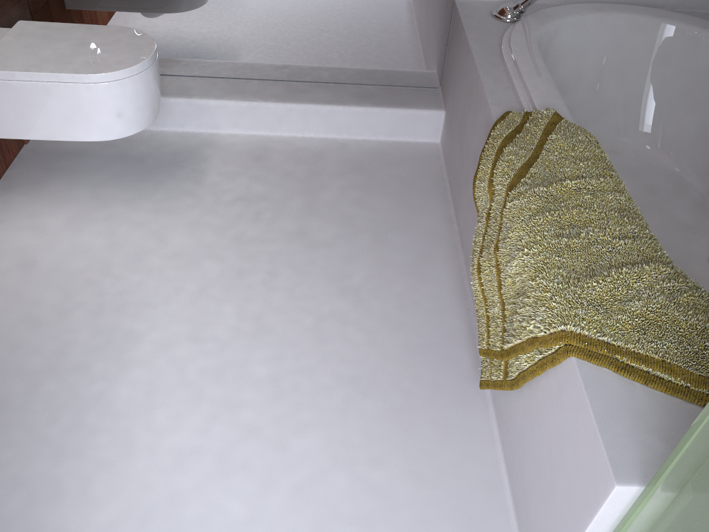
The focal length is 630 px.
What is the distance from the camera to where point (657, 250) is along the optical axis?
3.71ft

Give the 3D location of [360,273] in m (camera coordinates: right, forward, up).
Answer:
(0.02, 1.79, -0.02)

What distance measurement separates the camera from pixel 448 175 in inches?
84.1

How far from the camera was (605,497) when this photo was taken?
0.89 meters

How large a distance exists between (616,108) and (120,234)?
1.68 meters

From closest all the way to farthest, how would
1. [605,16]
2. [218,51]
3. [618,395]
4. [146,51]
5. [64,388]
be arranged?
[618,395]
[64,388]
[146,51]
[605,16]
[218,51]

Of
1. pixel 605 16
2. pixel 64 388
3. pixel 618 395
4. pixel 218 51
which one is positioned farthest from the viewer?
pixel 218 51

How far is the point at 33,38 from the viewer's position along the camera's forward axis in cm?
178

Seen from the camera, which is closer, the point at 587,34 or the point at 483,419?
the point at 483,419

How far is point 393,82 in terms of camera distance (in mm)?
2336

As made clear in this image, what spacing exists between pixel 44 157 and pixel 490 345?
162cm

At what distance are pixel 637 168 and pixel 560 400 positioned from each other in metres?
1.35

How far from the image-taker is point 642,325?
102 centimetres

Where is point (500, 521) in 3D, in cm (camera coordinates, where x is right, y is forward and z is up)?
(29, 128, -52)

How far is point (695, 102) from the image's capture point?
81.2 inches

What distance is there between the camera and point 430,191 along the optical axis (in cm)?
210

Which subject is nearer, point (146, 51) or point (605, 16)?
point (146, 51)

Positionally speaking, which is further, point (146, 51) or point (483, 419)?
point (146, 51)

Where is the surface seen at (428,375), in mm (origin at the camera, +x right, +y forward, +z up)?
(178, 1539, -265)

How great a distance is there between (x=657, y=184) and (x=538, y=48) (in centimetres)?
63

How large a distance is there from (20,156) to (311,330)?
4.06ft

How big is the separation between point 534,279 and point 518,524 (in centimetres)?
51

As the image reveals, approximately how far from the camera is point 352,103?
7.35ft
